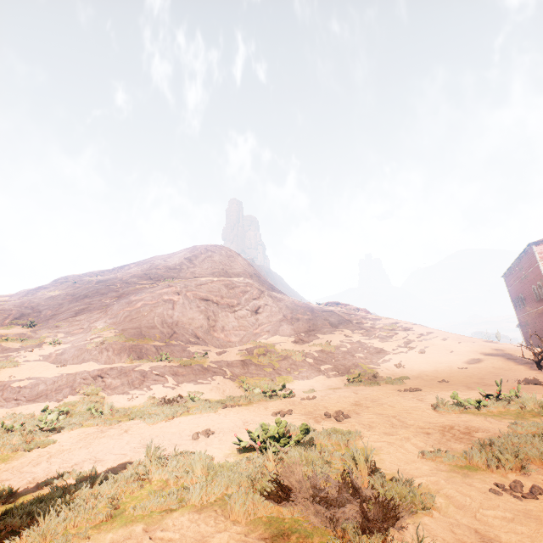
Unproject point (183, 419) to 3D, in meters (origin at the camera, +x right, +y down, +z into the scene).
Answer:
(-2.68, 4.52, 8.30)

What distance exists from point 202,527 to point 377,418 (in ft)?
18.0

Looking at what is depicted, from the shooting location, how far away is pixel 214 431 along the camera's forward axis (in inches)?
255

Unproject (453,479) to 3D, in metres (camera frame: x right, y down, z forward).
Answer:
(2.29, 2.62, 3.41)

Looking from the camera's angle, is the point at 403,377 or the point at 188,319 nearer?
the point at 403,377

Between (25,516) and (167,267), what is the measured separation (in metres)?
38.1

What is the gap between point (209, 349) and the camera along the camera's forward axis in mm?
18328

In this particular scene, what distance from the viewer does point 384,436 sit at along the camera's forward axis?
17.3 ft

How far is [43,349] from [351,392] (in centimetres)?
1843

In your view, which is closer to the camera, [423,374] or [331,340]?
[423,374]

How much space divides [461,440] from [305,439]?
2.79 m

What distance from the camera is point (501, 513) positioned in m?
2.62

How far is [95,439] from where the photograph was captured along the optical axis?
6715mm

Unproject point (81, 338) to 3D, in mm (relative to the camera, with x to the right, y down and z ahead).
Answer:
(-13034, 4557, 18578)

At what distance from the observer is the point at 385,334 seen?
22.5 metres

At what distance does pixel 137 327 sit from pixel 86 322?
462 cm

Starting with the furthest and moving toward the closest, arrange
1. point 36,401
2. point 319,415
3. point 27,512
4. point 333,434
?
point 36,401
point 319,415
point 333,434
point 27,512

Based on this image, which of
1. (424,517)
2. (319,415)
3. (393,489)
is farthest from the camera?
(319,415)

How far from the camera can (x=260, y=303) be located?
27.3 m

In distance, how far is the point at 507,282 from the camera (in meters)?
39.3

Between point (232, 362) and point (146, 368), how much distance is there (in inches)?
181

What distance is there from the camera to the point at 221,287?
90.3ft

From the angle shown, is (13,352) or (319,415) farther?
(13,352)
